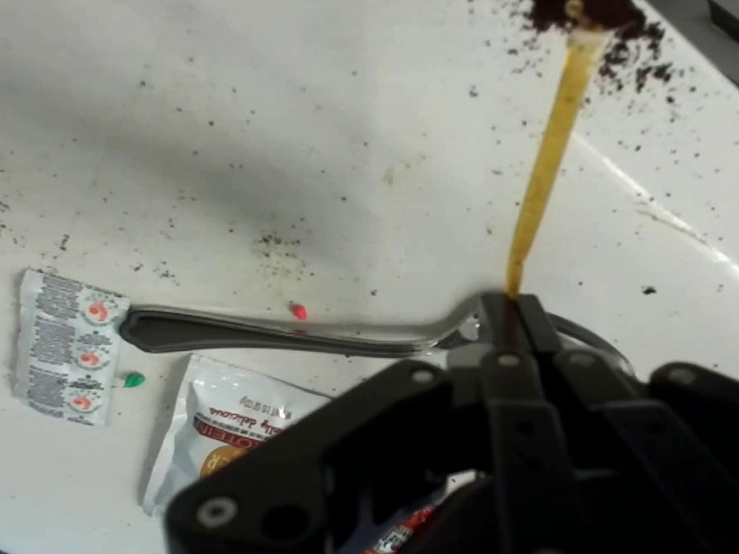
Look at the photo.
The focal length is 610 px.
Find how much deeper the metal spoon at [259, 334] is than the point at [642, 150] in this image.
My estimate is 0.049 m.
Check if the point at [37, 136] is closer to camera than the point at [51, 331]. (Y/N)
Y
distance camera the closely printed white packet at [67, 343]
0.245 m from the camera.
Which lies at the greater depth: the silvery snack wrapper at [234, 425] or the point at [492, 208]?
It would be the silvery snack wrapper at [234, 425].
